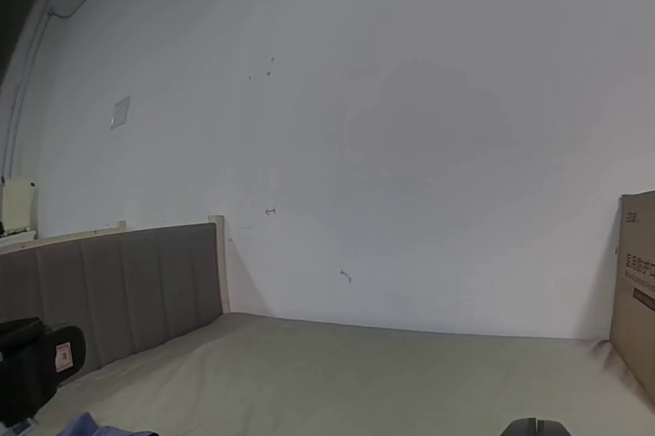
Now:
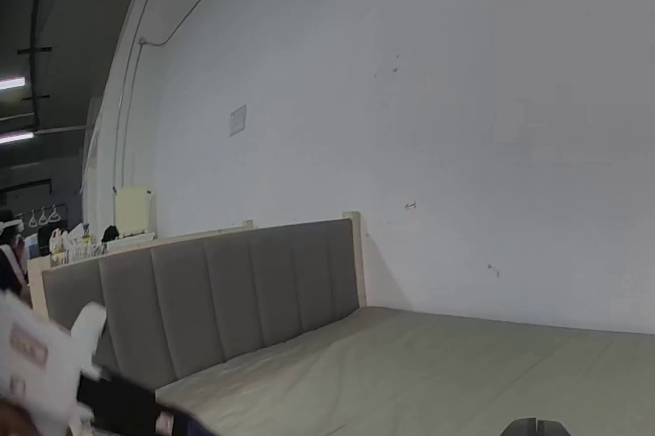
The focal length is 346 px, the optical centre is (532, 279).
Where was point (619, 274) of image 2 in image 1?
[463, 279]
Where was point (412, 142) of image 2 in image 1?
[277, 147]
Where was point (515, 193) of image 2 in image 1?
[368, 201]
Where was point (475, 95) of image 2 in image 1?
[338, 103]
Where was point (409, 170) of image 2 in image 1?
[272, 175]
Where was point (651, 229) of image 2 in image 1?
[493, 237]
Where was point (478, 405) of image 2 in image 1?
[322, 401]
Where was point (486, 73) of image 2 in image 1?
[352, 82]
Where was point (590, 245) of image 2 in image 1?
[435, 252]
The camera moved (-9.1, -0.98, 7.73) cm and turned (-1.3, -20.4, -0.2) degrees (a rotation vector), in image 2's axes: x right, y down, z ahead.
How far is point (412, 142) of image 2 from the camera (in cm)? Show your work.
In image 1: (277, 147)
Lens distortion: too large to triangulate
Depth by eye ≈ 115.3 cm
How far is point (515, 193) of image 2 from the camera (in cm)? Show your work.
In image 1: (368, 201)
Lens distortion: too large to triangulate
Depth by eye ≈ 109.2 cm
